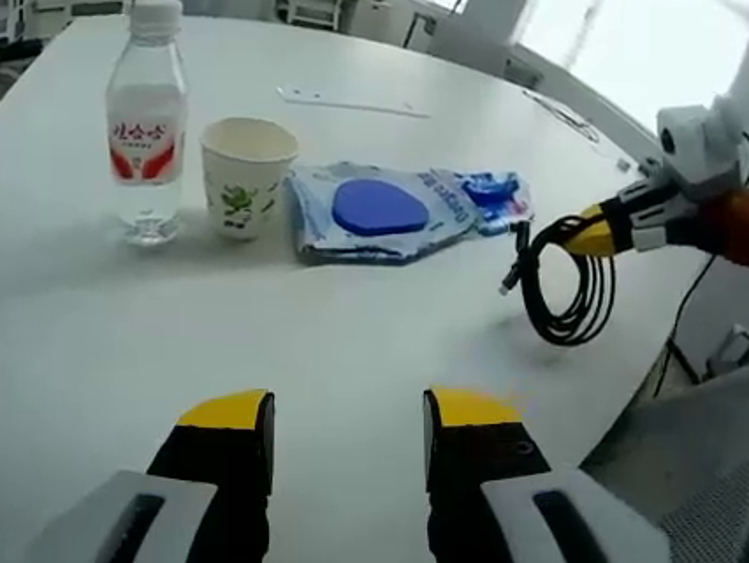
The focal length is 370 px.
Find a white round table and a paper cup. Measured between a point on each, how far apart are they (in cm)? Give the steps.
White round table: at (41, 340), depth ~ 16.7 cm
Paper cup: at (247, 176), depth ~ 24.6 cm
Offset in the image plane ~ 16.5 cm
Depth offset = 24.6 - 16.7 = 7.9 cm
Total distance = sqrt(offset in the image plane**2 + depth offset**2) = sqrt(16.5**2 + 7.9**2) = 18.3 cm
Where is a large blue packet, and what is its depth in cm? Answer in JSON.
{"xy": [384, 208], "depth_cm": 36.7}
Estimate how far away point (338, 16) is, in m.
2.980
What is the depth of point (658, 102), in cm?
172.9
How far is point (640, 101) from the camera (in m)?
1.839
